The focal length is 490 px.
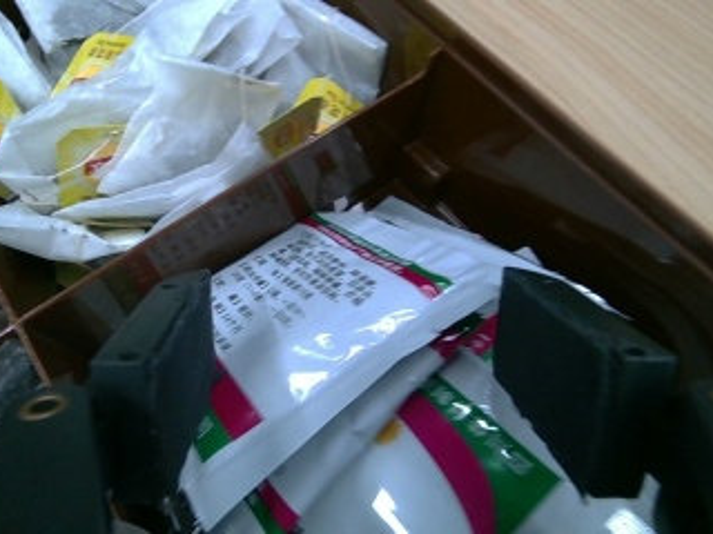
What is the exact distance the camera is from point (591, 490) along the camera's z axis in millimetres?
71

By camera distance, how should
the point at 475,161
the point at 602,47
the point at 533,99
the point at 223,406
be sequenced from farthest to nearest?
1. the point at 602,47
2. the point at 475,161
3. the point at 533,99
4. the point at 223,406

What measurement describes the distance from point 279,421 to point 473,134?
95mm

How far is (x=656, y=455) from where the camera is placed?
0.069 meters

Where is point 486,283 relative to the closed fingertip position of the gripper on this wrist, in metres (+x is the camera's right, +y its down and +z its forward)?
(0.033, -0.002, 0.010)

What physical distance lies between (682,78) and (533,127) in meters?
0.136

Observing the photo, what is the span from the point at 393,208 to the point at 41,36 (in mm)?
124

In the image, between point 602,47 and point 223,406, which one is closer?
point 223,406

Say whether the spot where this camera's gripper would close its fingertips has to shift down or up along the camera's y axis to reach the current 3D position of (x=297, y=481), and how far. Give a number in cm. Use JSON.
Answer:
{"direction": "down", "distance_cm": 3.6}

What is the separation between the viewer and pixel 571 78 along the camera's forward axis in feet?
0.691

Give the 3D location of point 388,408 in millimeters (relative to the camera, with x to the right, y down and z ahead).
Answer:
(7, 30, 104)

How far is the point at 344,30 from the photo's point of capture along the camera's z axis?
14.7cm

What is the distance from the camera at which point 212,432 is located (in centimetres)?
9.7

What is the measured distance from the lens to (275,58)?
144 millimetres

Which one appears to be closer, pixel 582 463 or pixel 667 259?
pixel 582 463

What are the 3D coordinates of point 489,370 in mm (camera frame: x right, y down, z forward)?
(29, 23, 112)

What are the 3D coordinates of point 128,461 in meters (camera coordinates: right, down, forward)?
(-0.031, 0.027, 0.063)

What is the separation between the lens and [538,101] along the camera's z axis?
0.397ft

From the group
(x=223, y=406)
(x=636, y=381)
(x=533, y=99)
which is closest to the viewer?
(x=636, y=381)

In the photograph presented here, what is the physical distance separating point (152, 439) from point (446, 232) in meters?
0.105

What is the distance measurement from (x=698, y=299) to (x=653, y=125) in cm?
11.6

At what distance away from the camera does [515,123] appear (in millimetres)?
128

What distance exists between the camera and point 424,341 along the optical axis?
107 millimetres

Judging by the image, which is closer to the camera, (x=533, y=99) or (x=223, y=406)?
(x=223, y=406)

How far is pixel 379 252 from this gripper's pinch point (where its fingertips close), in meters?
0.019

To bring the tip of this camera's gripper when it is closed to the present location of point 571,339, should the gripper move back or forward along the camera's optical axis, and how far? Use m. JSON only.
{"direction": "back", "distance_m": 0.039}

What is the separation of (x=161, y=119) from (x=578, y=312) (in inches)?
4.32
